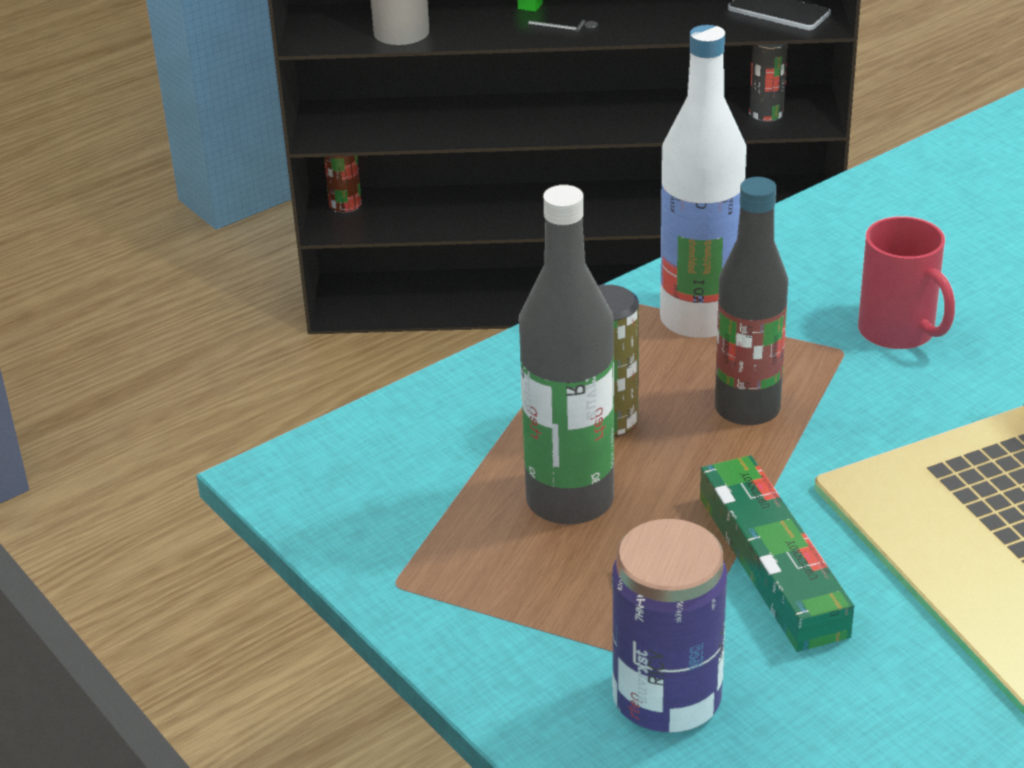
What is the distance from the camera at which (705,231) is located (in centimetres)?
177.6

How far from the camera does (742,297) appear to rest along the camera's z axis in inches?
65.24

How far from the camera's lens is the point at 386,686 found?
2.548 meters

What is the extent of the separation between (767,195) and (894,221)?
0.832 ft

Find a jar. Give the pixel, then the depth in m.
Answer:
(668, 625), 1.372 m

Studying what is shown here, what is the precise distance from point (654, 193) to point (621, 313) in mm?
1560

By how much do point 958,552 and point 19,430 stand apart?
1833 mm

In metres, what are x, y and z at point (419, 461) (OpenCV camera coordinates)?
(-0.082, 0.069, 1.714)

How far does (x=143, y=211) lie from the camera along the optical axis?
3.528m

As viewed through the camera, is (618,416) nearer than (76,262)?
Yes

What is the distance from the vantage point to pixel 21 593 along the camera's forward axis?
1275mm

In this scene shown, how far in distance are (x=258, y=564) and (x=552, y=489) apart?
3.964 feet

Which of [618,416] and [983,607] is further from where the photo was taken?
[618,416]

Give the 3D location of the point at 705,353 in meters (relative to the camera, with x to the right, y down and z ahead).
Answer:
(0.183, -0.029, 1.827)

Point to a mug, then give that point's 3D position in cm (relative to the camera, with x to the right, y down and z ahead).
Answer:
(903,283), at (36.0, -9.2, 177.8)

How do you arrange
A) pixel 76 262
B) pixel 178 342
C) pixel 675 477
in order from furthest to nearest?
pixel 76 262
pixel 178 342
pixel 675 477

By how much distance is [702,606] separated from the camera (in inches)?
53.87

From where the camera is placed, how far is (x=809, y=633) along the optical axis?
58.98 inches

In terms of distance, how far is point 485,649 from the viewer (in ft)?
4.996
